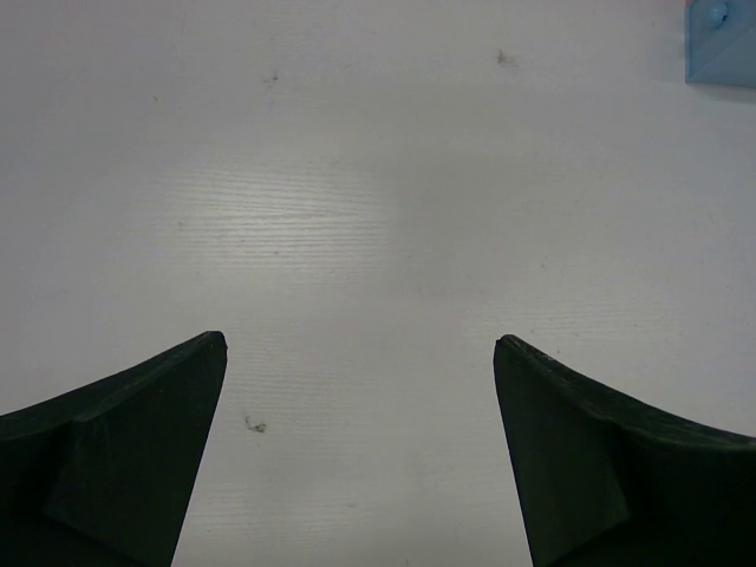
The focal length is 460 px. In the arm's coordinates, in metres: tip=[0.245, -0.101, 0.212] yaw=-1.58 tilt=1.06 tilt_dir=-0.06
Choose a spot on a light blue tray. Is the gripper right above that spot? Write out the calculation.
Light blue tray: at (723, 41)
Spot straight below the gripper: (340, 359)
Offset right in the image ~ 0.293 m
Offset up in the image ~ 0.245 m
Image right, in the arm's axes = (cos(yaw), sin(yaw)) = (cos(-1.58), sin(-1.58)) = (-0.009, -1.000)
Image up, in the arm's axes = (-sin(yaw), cos(yaw)) = (1.000, -0.009)
Move = offset right * image right + offset up * image up = 0.293 * (-0.009, -1.000) + 0.245 * (1.000, -0.009) = (0.242, -0.295) m
Goal = tip + move = (0.245, -0.101) + (0.242, -0.295) = (0.487, -0.396) m
Length of the move = sqrt(0.242**2 + (-0.295)**2) = 0.382 m
Lined up (within 0.02 m)? 0.382 >= 0.02, so no
